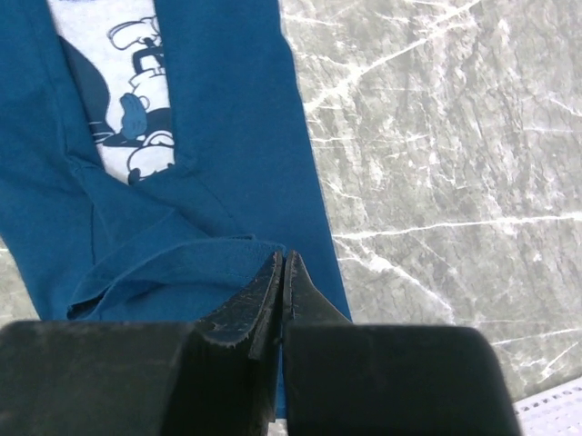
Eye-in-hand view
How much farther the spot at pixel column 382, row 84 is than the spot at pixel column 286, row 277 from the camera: 160 mm.
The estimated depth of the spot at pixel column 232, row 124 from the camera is 255 mm.
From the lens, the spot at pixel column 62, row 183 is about 252 mm away.
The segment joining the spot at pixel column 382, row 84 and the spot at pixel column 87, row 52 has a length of 212 mm.
